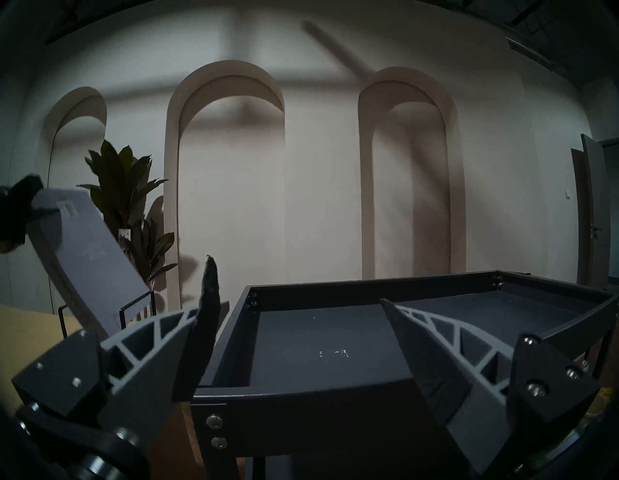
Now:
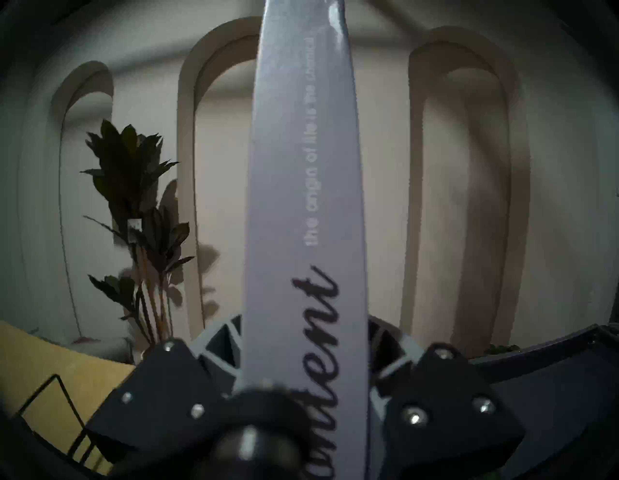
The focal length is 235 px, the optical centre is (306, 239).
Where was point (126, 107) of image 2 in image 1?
[118, 131]
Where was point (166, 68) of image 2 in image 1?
[156, 99]
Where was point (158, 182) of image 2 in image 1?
[147, 198]
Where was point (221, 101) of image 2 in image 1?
[203, 130]
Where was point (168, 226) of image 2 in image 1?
[154, 236]
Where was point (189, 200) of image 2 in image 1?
[173, 214]
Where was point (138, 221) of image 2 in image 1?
[128, 231]
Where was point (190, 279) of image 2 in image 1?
[172, 287]
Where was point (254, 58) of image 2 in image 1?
[232, 96]
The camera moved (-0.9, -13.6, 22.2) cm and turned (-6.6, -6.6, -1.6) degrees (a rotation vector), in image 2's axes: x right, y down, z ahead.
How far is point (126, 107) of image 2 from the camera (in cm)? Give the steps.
In image 1: (118, 131)
Lens distortion: too large to triangulate
Depth by eye ≈ 123.6 cm
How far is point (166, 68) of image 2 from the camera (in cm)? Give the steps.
In image 1: (156, 99)
Lens distortion: too large to triangulate
Depth by eye ≈ 119.3 cm
